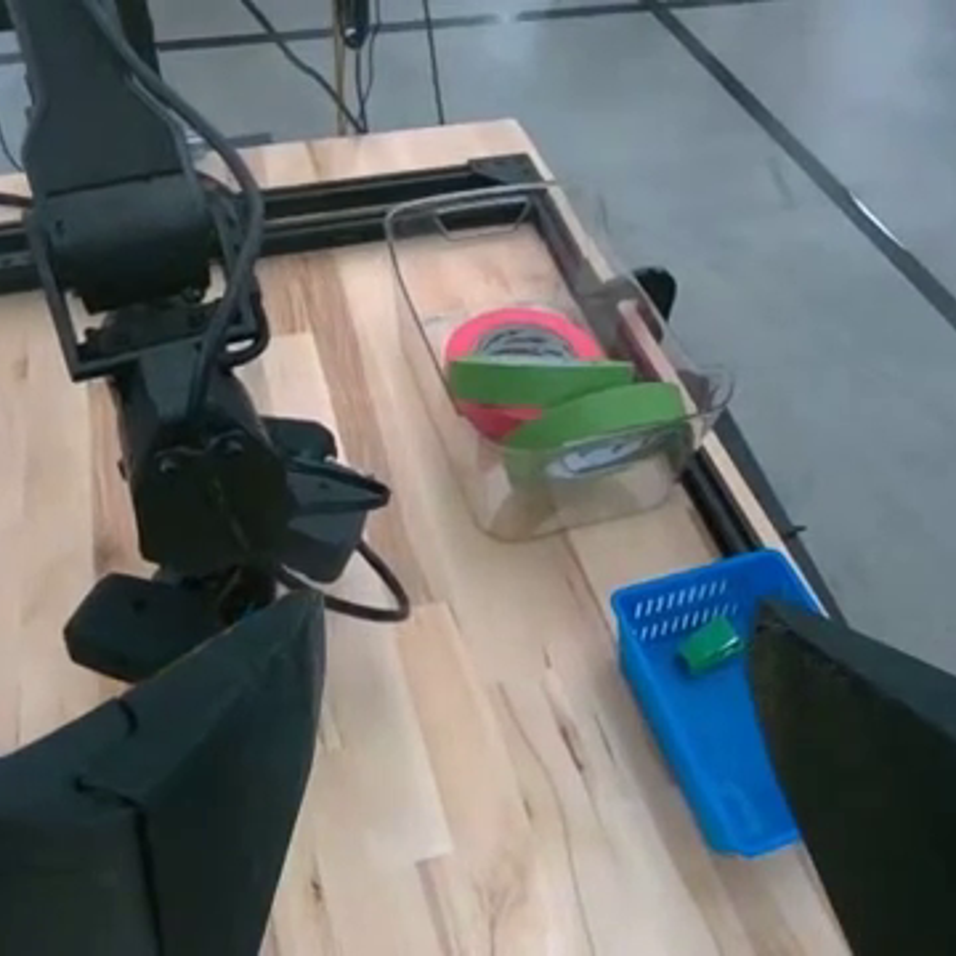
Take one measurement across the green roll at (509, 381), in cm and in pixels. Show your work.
Real span ≈ 10.7 cm
Edge pixels: (446, 378), (616, 386)
Apparent span = sqrt((616 - 446)^2 + (386 - 378)^2) = 170 px
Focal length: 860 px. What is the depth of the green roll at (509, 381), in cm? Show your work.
Depth = focal length * real span / apparent span = 860 * 10.7 / 170 = 54.1 cm
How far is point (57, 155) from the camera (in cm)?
33.0
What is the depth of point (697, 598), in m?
0.51
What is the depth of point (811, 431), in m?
1.82
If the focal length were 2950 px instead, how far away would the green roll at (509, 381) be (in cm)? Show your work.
Depth = focal length * real span / apparent span = 2950 * 10.7 / 170 = 185.7 cm
